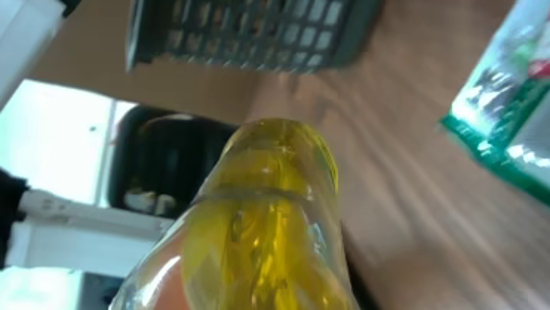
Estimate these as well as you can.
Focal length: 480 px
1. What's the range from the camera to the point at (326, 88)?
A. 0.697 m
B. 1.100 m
A.
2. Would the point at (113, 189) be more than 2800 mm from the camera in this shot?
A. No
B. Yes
A.
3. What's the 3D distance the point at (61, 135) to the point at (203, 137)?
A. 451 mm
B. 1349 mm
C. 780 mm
B.
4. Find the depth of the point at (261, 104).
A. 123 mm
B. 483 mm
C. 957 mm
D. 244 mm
C.
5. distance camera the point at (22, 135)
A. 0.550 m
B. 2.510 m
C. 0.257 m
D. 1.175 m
B.
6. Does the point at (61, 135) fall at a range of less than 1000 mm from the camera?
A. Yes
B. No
B.
